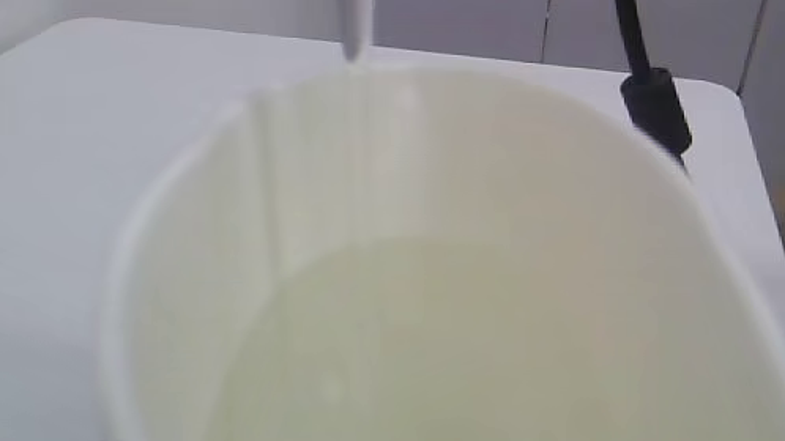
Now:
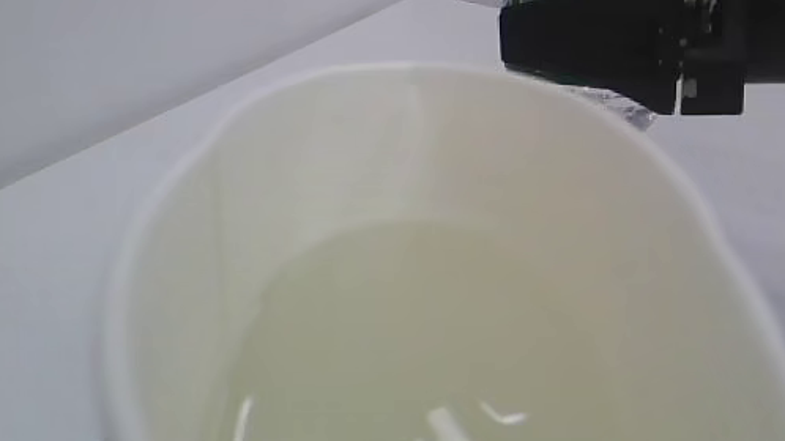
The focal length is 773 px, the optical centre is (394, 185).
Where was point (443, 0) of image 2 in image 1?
[111, 19]
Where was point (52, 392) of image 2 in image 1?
out of view
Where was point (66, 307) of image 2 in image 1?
out of view
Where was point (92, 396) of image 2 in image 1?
out of view
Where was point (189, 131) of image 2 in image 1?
out of view
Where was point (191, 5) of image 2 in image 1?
out of view
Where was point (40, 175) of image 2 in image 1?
out of view
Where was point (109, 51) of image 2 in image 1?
out of view
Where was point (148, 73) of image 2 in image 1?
out of view
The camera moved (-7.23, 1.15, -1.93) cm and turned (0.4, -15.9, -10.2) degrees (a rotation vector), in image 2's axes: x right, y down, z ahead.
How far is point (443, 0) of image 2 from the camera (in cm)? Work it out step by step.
Same point in image 1: (111, 19)
Lens distortion: small
Corrected for the turn = (111, 19) rotated by (-0.4, 15.9, 10.2) degrees = (367, 7)
Parallax in x = 367 − 443 = -76 px
Pixels from centre = 367 − 394 = -27 px
Depth = (focal length × move right − pixels from centre × move ahead) ÷ parallax = (773 × (-7.23) − (-27) × (-1.93)) ÷ (-76) = (-5588.79 − 52.11) ÷ (-76) = -5640.9 ÷ (-76) = 74.2 cm
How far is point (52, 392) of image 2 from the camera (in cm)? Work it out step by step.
Same point in image 1: out of view, so can't triangulate
Depth ≈ 32.6 cm
